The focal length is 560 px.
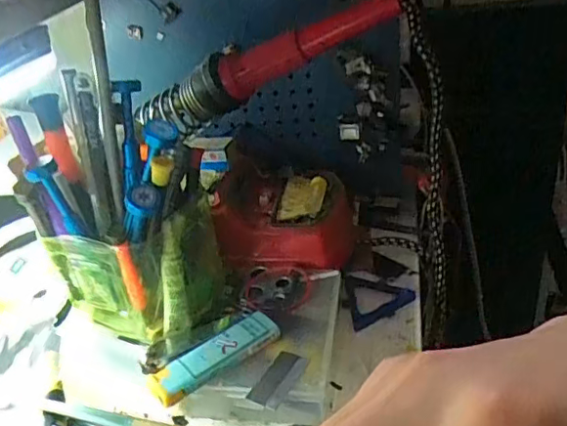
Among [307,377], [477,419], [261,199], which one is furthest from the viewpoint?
[261,199]

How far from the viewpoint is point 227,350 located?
0.311 m

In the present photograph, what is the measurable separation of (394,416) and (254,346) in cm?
16.2

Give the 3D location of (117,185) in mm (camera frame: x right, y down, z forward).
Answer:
(-96, -16, 325)

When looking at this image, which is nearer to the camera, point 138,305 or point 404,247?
point 138,305

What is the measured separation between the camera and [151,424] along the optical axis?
0.283 metres

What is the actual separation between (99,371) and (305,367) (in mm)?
143

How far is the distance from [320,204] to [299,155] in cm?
6.3

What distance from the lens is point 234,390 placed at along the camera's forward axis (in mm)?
300

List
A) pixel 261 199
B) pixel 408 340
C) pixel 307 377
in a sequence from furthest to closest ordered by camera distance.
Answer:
pixel 261 199 > pixel 408 340 > pixel 307 377

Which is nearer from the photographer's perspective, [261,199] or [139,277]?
[139,277]

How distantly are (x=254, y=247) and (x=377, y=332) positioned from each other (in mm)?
99

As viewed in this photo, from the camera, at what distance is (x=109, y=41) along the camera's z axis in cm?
43.3

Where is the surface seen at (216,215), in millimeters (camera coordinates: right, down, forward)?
(-44, 2, 371)

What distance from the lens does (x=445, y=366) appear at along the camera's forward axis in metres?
0.171

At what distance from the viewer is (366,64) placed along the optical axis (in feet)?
1.268

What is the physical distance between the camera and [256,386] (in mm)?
298

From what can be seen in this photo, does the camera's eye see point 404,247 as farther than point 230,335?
Yes

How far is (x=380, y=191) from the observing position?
0.448 m

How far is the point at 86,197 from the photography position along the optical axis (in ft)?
1.039

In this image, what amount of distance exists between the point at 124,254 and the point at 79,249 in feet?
0.095

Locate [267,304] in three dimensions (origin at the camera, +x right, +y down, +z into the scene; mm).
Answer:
(-10, 57, 352)

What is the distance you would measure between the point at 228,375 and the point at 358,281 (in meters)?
0.136
